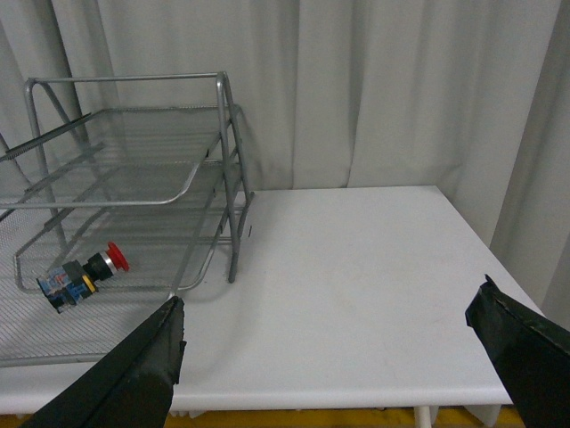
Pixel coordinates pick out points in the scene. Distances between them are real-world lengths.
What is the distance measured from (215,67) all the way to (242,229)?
28.7 centimetres

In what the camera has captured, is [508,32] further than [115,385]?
Yes

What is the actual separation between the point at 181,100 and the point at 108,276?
0.382 meters

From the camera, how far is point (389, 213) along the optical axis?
672 millimetres

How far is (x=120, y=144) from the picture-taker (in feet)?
2.188

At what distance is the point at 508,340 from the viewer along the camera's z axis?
0.280ft

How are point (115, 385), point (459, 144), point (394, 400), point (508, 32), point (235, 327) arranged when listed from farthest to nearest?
point (459, 144) → point (508, 32) → point (235, 327) → point (394, 400) → point (115, 385)

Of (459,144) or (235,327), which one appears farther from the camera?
(459,144)

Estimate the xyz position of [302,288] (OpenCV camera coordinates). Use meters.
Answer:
(0.024, 0.099, 0.500)

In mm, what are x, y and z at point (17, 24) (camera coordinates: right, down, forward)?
(-428, -309, 563)

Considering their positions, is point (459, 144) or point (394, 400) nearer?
point (394, 400)

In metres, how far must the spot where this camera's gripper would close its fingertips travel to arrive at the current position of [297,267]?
0.444

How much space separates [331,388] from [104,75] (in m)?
0.622

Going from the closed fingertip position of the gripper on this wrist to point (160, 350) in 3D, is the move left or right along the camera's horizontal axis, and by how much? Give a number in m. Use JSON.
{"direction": "left", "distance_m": 0.038}

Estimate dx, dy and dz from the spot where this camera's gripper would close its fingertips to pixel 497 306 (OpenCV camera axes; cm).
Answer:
(4.6, 0.0, -1.2)

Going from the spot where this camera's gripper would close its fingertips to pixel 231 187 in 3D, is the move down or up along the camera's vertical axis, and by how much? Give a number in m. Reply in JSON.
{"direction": "up", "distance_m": 0.067}

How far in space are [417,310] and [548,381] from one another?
40.7 cm

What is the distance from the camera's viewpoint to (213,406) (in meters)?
0.359

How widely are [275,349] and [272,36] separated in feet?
1.615

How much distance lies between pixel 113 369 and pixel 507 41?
2.319 ft

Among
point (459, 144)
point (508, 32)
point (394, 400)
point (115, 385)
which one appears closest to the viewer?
point (115, 385)

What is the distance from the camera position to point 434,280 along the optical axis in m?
0.507

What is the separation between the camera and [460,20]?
57.5 centimetres

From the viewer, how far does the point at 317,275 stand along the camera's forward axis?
52.4 cm

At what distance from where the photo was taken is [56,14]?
1.842ft

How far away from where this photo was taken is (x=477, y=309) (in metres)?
0.098

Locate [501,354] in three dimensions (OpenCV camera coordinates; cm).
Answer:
(5.4, 3.4, 8.8)
